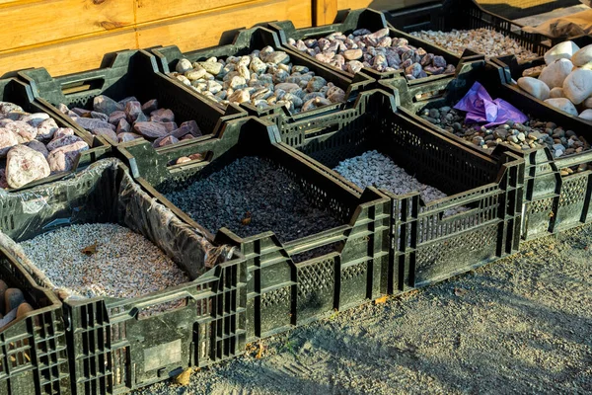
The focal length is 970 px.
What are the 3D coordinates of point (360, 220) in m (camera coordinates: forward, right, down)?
(4.09, 0.27, 0.10)

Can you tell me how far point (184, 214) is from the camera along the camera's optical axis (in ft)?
14.0

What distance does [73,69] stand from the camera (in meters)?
6.04

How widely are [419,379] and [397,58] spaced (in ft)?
9.74

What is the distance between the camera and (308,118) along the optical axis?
17.0ft

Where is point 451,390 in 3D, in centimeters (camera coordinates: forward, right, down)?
(377, 60, 75)

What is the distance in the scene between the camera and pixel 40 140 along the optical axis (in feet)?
16.6

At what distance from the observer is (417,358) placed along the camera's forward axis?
3.96 m

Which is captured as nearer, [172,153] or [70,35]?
[172,153]

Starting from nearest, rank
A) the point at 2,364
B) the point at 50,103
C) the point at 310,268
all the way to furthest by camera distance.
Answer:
the point at 2,364 → the point at 310,268 → the point at 50,103

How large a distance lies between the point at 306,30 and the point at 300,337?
10.2 ft

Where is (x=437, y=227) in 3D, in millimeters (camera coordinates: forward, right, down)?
(4352, 633, 135)

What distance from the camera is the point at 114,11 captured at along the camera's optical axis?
6078 mm

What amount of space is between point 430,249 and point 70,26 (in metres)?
2.85

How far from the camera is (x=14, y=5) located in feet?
18.8

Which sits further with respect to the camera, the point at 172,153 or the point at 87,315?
the point at 172,153

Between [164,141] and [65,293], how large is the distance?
70.4 inches

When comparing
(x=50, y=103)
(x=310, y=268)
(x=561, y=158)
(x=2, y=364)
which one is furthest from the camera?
(x=50, y=103)

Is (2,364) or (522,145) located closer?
(2,364)

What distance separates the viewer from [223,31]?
6531 mm

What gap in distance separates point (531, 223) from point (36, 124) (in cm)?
262

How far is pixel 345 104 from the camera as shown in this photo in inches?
214

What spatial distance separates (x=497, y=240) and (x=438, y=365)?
93 cm
